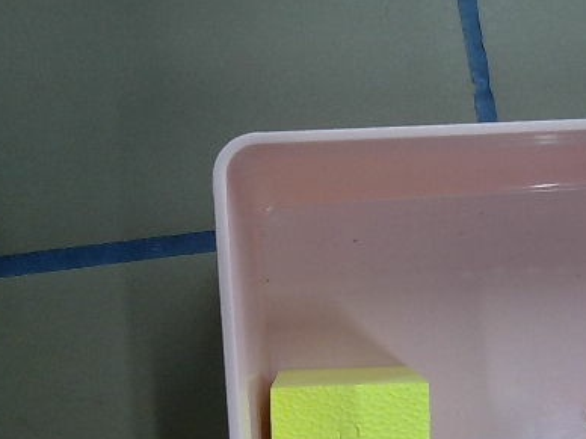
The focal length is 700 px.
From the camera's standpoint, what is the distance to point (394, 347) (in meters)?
0.329

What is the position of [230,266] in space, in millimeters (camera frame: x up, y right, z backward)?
(-16, -21, -238)

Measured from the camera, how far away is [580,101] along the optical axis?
34.6 cm

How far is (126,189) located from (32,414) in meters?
0.110

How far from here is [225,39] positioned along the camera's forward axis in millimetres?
350

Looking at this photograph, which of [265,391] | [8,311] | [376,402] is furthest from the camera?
[8,311]

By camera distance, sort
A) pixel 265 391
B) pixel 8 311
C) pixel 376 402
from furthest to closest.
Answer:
pixel 8 311 > pixel 265 391 > pixel 376 402

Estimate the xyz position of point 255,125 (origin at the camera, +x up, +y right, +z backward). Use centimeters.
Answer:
(4.5, -1.7, -34.4)

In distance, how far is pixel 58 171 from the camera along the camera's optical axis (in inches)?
13.43

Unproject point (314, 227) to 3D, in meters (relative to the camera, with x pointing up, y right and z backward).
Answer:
(-0.004, 0.011, -0.336)

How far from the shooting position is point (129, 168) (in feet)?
1.120

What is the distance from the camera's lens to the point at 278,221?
33.6 centimetres

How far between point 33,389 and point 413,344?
174 millimetres

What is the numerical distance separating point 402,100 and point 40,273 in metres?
0.189

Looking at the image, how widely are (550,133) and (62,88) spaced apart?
226 millimetres

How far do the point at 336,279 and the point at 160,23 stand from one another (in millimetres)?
150

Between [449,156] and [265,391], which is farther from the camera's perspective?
[265,391]

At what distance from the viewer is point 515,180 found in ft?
1.049

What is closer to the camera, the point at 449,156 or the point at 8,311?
the point at 449,156

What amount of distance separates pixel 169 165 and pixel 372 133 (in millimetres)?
132

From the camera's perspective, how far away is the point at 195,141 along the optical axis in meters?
0.343

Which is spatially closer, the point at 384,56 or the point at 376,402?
the point at 376,402

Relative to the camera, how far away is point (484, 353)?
1.076 feet
